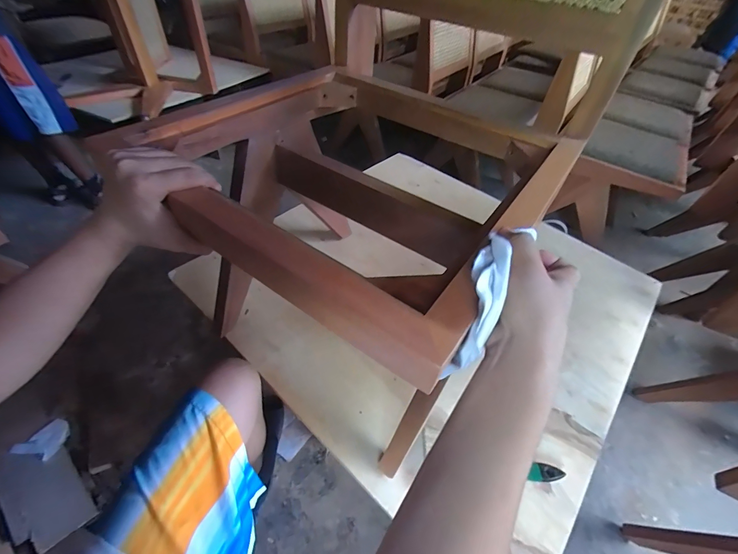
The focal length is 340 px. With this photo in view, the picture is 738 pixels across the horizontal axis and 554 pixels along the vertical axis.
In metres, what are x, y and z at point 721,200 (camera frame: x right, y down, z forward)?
(1.308, -0.286, 1.291)

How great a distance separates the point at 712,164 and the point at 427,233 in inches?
80.26

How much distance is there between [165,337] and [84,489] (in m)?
0.466

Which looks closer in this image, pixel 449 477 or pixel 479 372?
pixel 449 477

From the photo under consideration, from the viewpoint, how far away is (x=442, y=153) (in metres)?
1.746

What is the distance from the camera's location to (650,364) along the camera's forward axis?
123.5cm

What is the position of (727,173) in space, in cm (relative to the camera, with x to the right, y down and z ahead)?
(129.0, -37.1, 125.0)

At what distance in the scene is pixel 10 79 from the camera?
1.128 m

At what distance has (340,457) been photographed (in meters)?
0.601

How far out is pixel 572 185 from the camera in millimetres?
1453

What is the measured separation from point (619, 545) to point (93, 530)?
1.138m

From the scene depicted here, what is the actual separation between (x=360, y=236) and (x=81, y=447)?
977 mm

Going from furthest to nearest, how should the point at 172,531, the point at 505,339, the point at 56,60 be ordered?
1. the point at 56,60
2. the point at 172,531
3. the point at 505,339

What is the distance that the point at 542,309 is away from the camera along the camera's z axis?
0.261 meters

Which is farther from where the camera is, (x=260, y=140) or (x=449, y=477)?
(x=260, y=140)

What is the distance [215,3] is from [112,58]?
2.223ft

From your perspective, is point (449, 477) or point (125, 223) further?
point (125, 223)

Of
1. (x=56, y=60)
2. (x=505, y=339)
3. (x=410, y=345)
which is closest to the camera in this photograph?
(x=410, y=345)

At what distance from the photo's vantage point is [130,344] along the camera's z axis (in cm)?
114.9

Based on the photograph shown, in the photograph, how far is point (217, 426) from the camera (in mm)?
495

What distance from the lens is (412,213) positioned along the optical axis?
51.6 cm

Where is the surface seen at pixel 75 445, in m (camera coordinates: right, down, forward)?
(-0.798, 0.459, 0.896)

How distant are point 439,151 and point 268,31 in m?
1.424
